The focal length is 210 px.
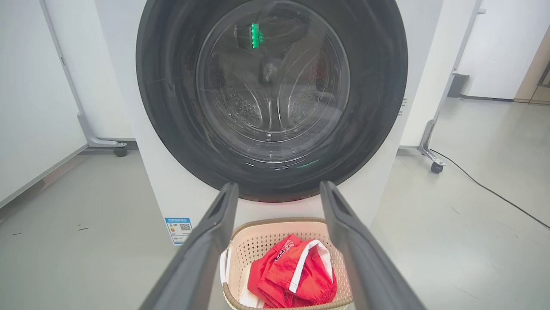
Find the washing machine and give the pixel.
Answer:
(172, 189)

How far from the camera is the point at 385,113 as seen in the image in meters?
0.355

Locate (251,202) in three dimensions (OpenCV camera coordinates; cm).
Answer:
(-5.6, 12.5, 50.3)

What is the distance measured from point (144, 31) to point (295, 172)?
338 mm

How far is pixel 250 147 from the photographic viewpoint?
427 millimetres

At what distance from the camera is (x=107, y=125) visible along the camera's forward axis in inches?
37.36

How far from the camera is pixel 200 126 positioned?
381 mm

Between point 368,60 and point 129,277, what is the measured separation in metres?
0.683

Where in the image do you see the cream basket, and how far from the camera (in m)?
[258,245], 0.482 m

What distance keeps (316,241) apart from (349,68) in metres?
0.346

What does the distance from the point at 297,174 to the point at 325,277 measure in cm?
21.7

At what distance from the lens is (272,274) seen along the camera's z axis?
1.379 feet

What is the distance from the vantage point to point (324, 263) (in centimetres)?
43.8

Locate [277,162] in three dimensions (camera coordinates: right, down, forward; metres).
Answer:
(0.005, 0.026, 0.432)

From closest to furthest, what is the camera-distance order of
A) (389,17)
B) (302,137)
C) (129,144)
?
(389,17), (302,137), (129,144)

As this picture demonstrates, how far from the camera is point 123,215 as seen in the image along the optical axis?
630mm

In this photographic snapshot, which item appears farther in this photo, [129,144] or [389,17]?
[129,144]

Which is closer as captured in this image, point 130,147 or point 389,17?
point 389,17

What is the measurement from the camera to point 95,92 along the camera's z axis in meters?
0.871
